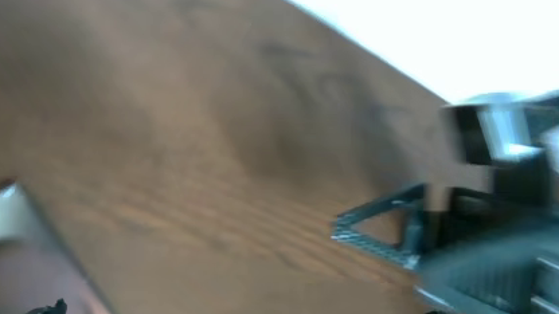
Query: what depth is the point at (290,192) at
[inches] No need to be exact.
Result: ~19 in
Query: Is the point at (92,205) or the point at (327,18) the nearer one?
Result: the point at (92,205)
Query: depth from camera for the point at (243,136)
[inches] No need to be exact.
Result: ~19 in
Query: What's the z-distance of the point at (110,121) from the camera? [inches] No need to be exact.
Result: ~15 in
